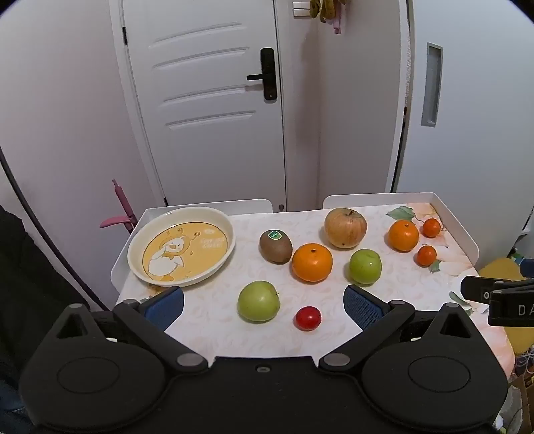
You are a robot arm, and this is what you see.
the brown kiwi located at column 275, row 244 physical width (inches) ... 2.1
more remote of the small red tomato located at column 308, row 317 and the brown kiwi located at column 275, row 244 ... brown kiwi
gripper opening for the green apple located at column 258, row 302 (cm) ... 5.4
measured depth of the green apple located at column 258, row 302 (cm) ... 30.4
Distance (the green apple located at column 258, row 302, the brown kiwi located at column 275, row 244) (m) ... 0.117
